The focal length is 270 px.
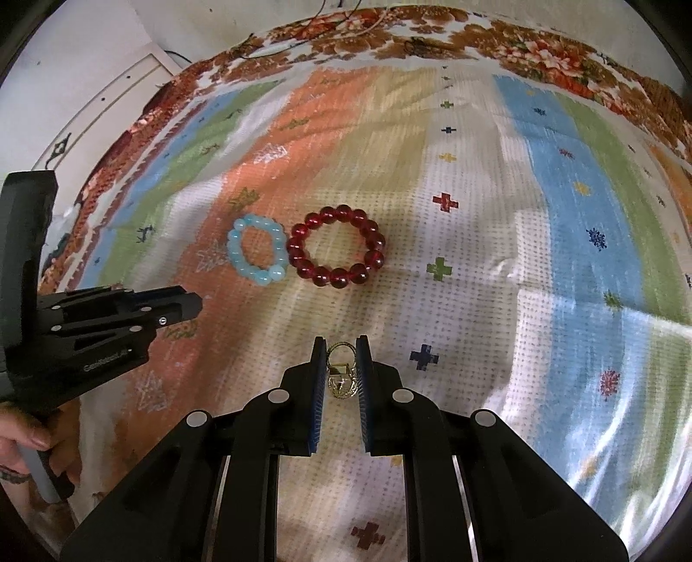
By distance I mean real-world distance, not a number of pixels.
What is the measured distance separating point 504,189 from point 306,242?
164 mm

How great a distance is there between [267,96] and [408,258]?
15.14 inches

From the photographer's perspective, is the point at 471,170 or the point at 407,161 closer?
the point at 471,170

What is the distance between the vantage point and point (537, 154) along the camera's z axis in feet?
0.619

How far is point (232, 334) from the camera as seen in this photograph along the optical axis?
0.176 m

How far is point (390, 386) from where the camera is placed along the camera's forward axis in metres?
0.087

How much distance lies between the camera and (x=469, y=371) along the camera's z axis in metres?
0.131

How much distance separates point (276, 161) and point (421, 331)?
8.96 inches

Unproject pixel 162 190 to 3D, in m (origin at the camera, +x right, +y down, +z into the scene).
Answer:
(-0.262, -0.133, 0.300)

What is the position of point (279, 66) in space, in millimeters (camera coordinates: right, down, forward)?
(-156, -514, 460)

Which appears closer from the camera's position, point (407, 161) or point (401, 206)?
point (401, 206)

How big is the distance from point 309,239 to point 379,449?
159mm

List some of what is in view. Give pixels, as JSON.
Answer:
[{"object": "gold ring", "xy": [342, 377]}]

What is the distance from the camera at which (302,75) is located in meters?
0.374

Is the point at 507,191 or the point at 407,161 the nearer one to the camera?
the point at 507,191

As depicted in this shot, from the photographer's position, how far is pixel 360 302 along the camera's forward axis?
166 mm

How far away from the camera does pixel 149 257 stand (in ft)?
0.781

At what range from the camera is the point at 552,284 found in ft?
0.451
